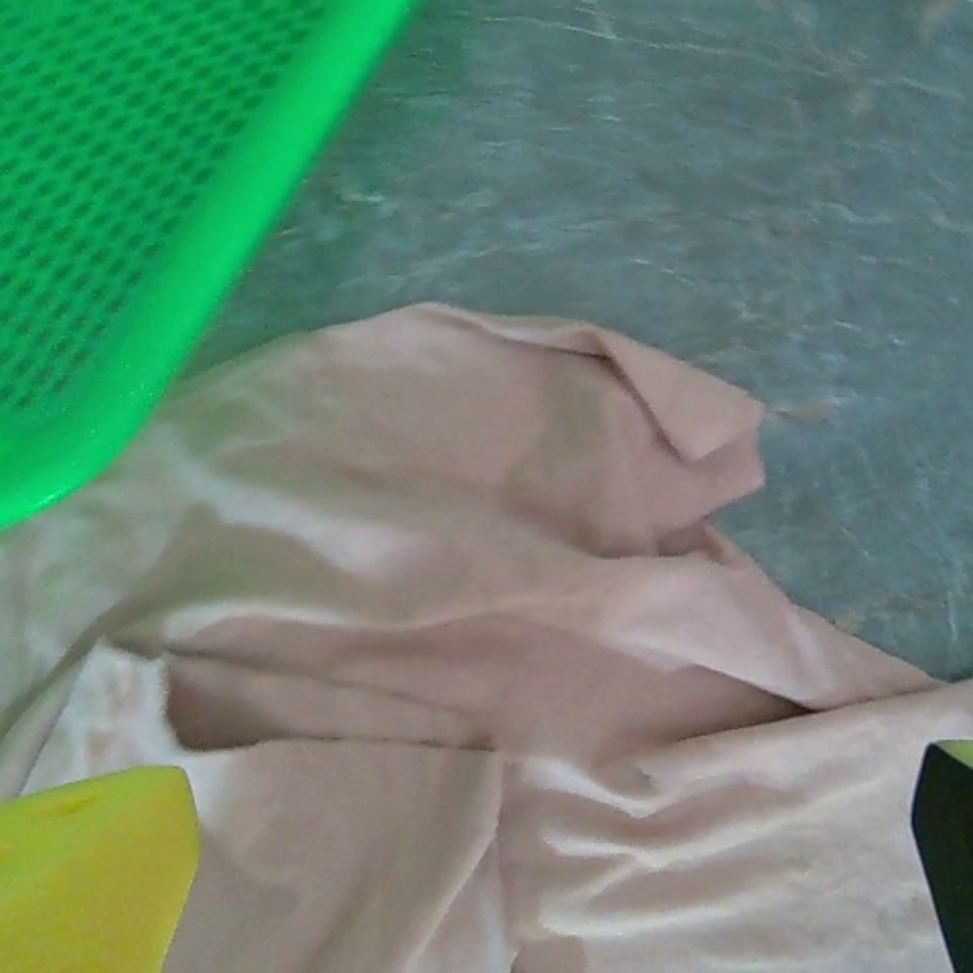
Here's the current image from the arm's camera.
**Question:** Tool tip moves 20 cm along its heading. Still short of the green basket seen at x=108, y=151 afterwards? Answer yes or no.
**Answer:** yes

**Question:** Compute the distance from the fingertips to the pink cloth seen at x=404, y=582. Tell me briefly.
**Answer:** I estimate 22.4 cm.

**Question:** Work out how much the end effector should move sideways and vertically to point at the green basket. Tell me briefly.
**Answer:** Jog 16.2 cm left and 5.7 cm up.

